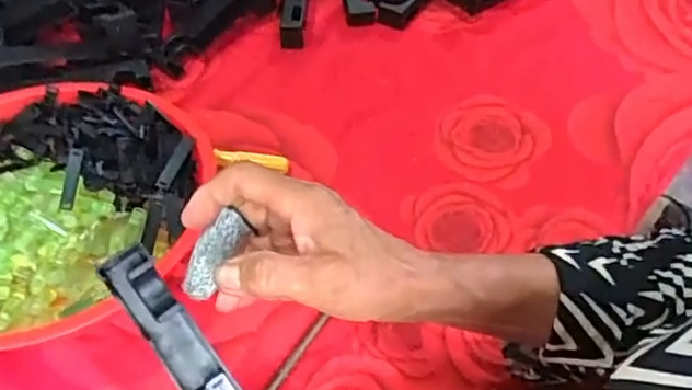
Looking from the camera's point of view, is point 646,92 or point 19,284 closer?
point 19,284

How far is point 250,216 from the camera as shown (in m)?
0.367

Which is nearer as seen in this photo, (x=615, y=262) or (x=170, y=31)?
(x=615, y=262)

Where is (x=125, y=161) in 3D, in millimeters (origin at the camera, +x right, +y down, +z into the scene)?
(-166, -25, 513)

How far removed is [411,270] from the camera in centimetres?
33.7

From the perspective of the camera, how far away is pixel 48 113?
1.789 ft

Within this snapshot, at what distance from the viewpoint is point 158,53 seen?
2.251 feet

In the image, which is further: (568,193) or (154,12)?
(154,12)

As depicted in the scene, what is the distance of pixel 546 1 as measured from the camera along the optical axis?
2.547 feet

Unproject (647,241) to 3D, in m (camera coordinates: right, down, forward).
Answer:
(0.178, 0.028, 0.403)

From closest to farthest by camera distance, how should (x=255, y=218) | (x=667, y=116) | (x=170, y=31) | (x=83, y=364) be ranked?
1. (x=255, y=218)
2. (x=83, y=364)
3. (x=667, y=116)
4. (x=170, y=31)

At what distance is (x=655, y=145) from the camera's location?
0.638 m

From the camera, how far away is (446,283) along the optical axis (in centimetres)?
34.5

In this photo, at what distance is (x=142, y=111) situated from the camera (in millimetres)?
554

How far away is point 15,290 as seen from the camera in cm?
47.7

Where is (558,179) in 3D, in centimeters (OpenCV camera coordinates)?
(18.9, -1.4, 60.4)

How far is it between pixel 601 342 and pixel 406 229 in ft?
0.746

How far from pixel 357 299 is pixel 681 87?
0.520 meters

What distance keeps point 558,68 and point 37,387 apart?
1.811ft

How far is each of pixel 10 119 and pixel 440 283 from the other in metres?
0.385

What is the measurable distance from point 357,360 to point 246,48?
15.12 inches

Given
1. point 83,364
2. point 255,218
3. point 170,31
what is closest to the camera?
point 255,218

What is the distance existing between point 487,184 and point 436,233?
7.3cm
